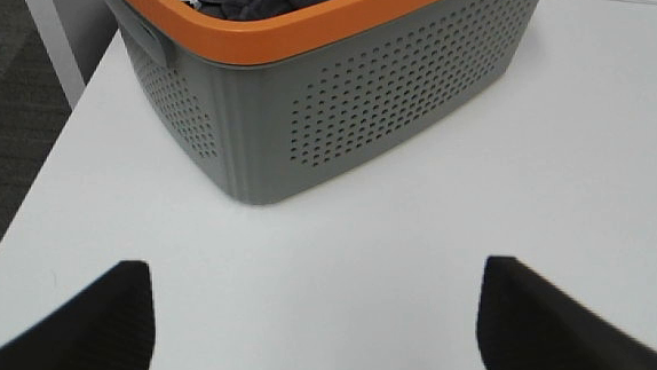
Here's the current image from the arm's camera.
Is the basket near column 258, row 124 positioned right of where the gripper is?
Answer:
No.
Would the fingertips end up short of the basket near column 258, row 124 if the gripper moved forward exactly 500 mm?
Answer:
No.
